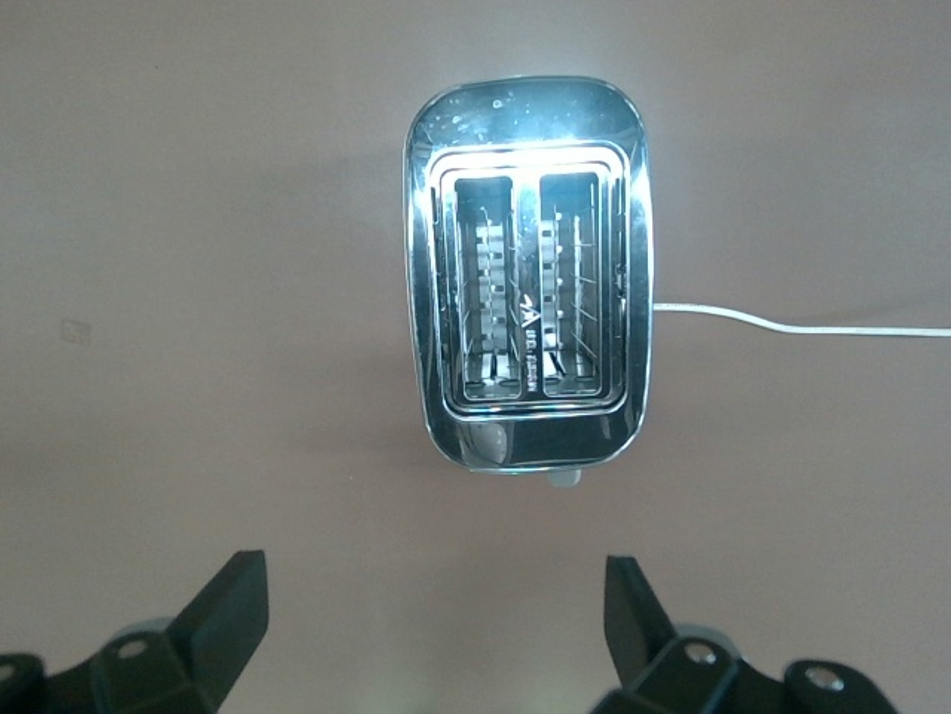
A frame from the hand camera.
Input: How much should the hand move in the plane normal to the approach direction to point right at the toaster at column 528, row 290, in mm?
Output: You'd move 43 mm right and 79 mm up.
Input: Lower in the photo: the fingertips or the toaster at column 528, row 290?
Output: The fingertips are lower in the photo.
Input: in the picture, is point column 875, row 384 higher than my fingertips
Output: Yes.
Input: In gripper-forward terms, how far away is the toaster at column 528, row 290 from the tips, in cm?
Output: 21.0 cm along the approach axis.
